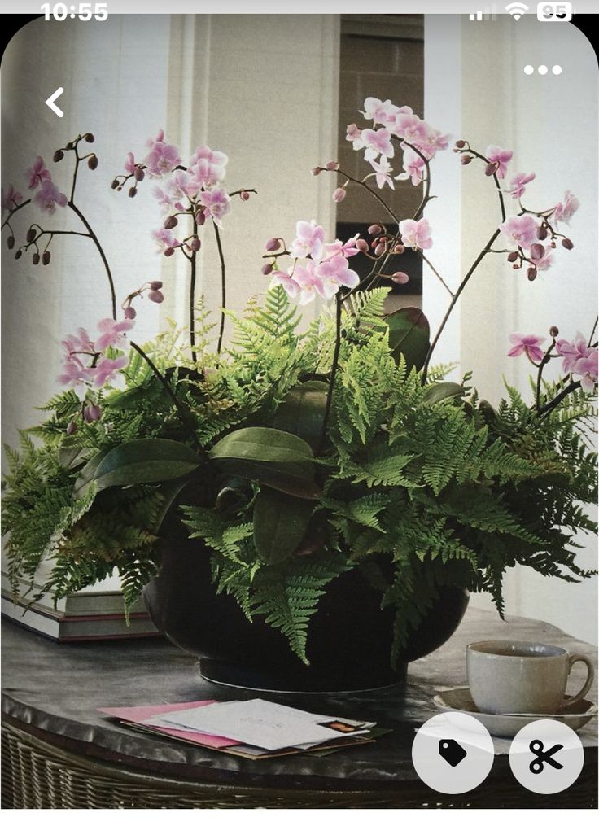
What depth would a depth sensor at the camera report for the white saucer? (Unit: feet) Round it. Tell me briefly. From where the picture was taken, the white saucer is about 4 ft away.
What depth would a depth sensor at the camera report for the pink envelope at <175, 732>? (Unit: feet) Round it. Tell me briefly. From where the picture was taken, the pink envelope at <175, 732> is about 4 ft away.
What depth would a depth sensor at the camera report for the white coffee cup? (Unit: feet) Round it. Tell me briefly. From where the picture was taken, the white coffee cup is about 4 ft away.
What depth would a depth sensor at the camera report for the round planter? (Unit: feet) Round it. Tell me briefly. From where the picture was taken, the round planter is about 4 ft away.
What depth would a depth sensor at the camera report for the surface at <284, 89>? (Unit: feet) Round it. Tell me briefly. From where the picture was taken, the surface at <284, 89> is about 5 ft away.
